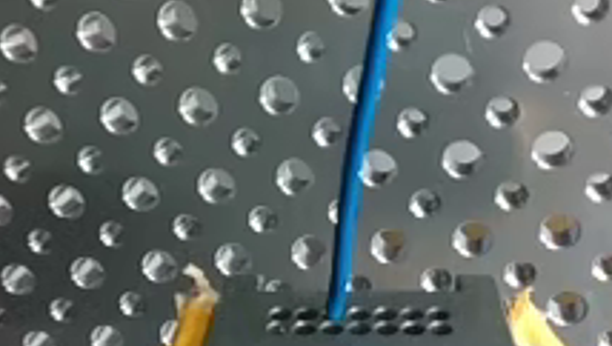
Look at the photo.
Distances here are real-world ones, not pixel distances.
Query: Find the distance between the spot at pixel <398, 315> and the spot at pixel <573, 58>.
Result: 9.7 cm
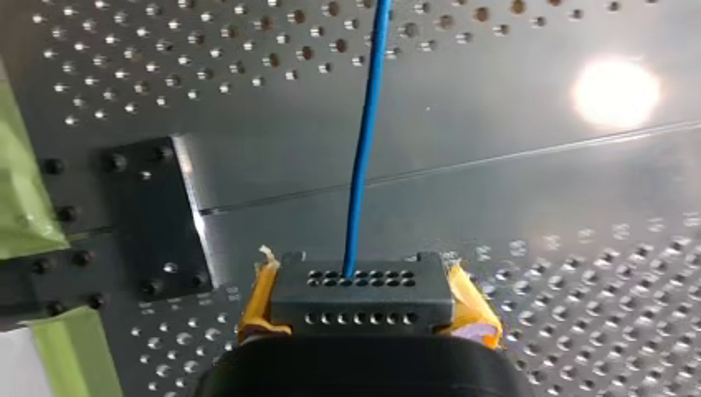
Query: Find the distance between the spot at pixel <597, 80> and the spot at pixel <604, 321>.
Result: 14.4 cm
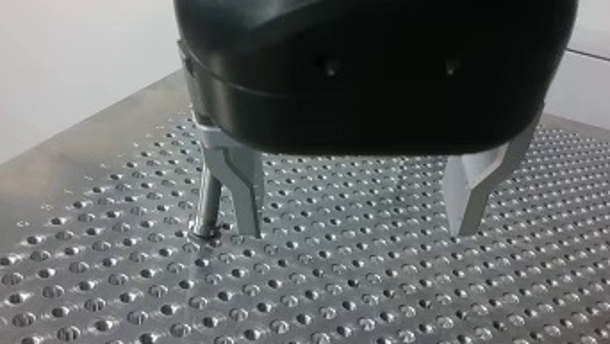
Query: Find the distance between the spot at pixel <16, 18> and the thin upright post @ <207, 200>.
Result: 125.3 cm
